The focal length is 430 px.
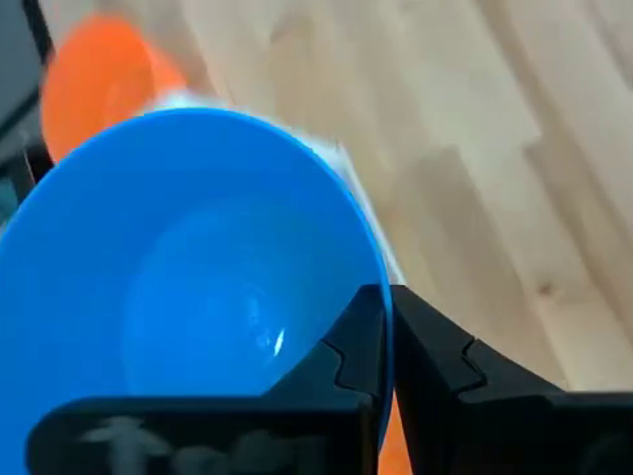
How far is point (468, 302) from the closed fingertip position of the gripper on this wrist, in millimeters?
147

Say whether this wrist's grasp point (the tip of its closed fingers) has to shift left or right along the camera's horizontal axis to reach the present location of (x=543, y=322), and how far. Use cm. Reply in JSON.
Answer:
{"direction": "right", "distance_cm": 10.1}

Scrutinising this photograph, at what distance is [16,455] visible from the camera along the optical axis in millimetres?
119

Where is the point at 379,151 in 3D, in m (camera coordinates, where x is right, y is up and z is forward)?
(0.039, 0.053, 0.260)

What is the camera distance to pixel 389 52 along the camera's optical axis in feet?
0.83

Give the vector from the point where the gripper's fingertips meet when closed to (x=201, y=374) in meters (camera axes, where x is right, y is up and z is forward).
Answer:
(-0.058, -0.028, 0.039)

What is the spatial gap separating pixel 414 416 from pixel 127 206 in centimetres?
10.5

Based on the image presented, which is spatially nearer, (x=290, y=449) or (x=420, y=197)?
(x=290, y=449)

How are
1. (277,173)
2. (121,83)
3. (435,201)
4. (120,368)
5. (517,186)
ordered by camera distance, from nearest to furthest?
(277,173) → (120,368) → (517,186) → (435,201) → (121,83)

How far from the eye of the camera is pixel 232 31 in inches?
12.19

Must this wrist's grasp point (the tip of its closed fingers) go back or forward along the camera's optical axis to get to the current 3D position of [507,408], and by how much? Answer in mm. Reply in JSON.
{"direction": "back", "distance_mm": 61}

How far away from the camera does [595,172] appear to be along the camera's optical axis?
0.20 meters

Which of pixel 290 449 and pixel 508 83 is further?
pixel 508 83

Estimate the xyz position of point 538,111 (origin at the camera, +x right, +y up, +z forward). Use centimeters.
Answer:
(11.7, 6.6, 21.6)

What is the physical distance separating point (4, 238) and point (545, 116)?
0.23m

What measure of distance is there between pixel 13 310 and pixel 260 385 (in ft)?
0.24

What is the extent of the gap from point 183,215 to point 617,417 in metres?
0.13

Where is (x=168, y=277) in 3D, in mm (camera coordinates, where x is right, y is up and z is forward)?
(-50, -14, 151)

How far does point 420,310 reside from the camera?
0.09 metres

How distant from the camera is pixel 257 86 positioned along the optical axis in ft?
0.99

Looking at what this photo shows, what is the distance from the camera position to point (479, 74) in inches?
9.03

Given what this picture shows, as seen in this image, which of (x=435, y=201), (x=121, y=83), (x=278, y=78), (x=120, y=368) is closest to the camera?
(x=120, y=368)

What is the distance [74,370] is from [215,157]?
0.08 meters

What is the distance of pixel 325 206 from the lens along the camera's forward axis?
0.13m

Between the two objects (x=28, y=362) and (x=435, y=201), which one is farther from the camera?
(x=435, y=201)

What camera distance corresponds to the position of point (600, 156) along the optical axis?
203 millimetres

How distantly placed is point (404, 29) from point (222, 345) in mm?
206
